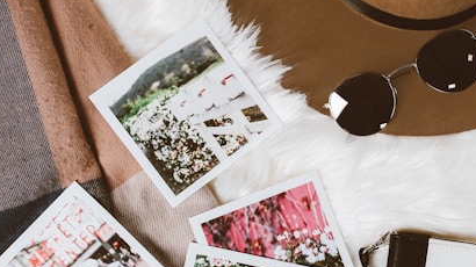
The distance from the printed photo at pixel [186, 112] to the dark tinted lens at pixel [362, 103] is fourteen centimetres.
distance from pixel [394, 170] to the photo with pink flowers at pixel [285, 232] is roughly ten centimetres
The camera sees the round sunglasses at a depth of sixty-six centimetres.
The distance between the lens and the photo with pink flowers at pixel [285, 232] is seventy centimetres.
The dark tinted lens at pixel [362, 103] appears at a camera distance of sixty-six centimetres.
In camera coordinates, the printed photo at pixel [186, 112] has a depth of sixty-nine centimetres.
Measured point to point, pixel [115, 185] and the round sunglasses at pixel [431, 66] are twenty-six centimetres apart.
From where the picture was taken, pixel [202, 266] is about sixty-nine centimetres away.
